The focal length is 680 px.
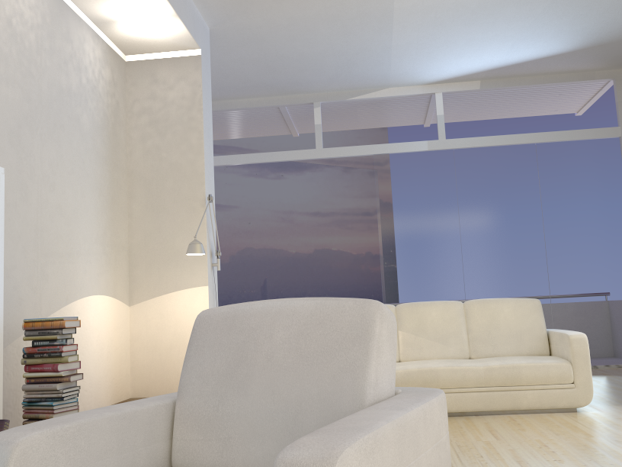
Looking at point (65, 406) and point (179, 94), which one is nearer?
point (65, 406)

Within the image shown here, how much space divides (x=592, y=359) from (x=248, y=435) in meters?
7.10

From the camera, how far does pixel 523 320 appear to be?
18.4 ft

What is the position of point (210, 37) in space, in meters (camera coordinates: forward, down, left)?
(6.71, -1.96, 1.01)

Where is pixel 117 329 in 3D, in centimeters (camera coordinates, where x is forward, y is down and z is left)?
(563, 80, 161)

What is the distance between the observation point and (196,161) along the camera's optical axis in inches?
237

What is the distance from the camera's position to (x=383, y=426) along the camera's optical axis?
1.42m

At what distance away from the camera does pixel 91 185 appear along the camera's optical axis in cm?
527

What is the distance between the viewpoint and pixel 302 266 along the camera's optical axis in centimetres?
1414

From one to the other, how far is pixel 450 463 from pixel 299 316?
581 mm

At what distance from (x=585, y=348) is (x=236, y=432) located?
3816mm

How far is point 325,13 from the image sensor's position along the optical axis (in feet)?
20.7

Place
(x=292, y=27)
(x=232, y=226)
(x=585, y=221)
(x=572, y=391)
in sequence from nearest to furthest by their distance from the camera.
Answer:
(x=572, y=391), (x=292, y=27), (x=585, y=221), (x=232, y=226)

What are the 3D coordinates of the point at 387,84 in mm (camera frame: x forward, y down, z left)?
(8400, -1857, -954)

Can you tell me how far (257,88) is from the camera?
8.32 metres

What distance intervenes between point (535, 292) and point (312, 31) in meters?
4.06

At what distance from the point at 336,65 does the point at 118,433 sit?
6.39 metres

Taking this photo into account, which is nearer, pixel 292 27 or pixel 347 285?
pixel 292 27

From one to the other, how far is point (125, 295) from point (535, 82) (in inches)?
221

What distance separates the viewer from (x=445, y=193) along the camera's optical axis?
8361 millimetres

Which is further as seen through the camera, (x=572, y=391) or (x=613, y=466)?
(x=572, y=391)

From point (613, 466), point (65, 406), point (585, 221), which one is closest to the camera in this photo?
point (613, 466)

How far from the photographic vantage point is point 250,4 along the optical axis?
6055mm
